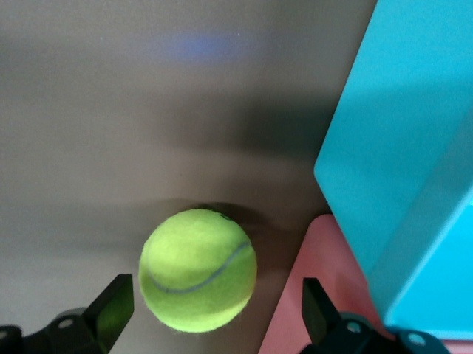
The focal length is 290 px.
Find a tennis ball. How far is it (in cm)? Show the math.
Pixel: (197, 272)
Edges: (197, 209), (197, 332)
Span in pixels = 332 − 209 = 123 px
Real span ≈ 6.3 cm
Distance = focal length × real span / span in pixels = 290 × 6.3 / 123 = 14.9 cm
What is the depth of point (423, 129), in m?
0.089
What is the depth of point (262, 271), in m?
0.213
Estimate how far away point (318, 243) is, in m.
0.174
